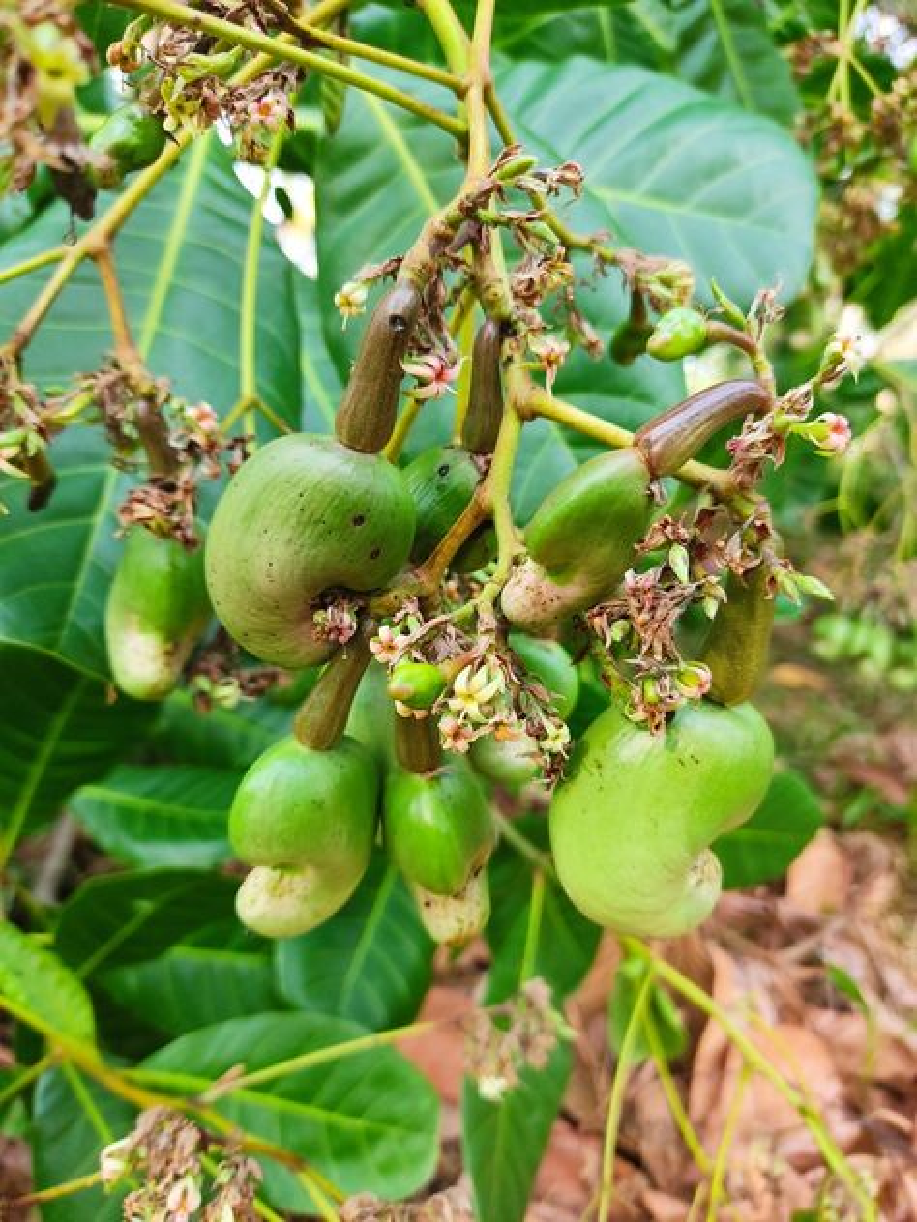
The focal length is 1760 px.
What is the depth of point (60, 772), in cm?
38.0
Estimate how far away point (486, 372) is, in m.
0.292
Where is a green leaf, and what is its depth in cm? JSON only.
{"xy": [320, 1103], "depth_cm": 38.3}
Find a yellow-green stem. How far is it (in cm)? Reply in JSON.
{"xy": [765, 1072], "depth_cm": 40.4}
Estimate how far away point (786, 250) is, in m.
0.364
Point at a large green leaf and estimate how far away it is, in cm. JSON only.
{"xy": [623, 159], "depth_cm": 39.3}
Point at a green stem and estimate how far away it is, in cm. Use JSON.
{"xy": [250, 289], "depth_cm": 37.0}
